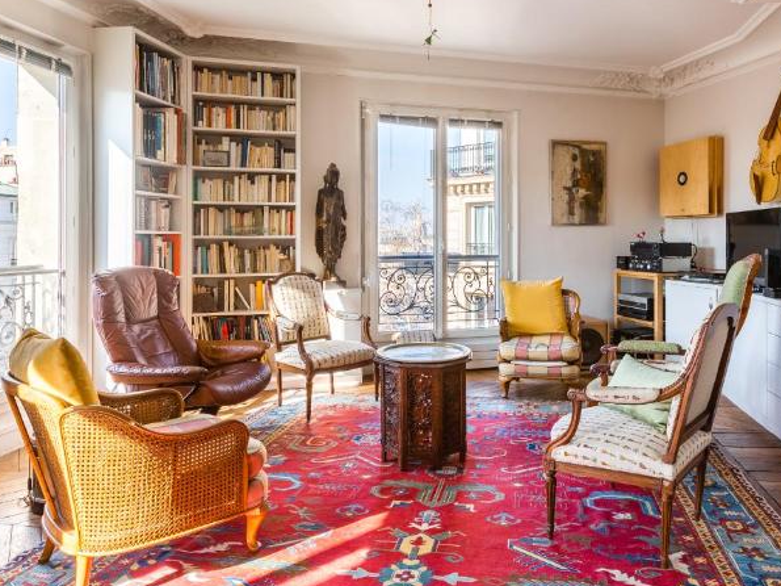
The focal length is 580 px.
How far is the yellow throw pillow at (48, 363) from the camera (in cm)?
197.4
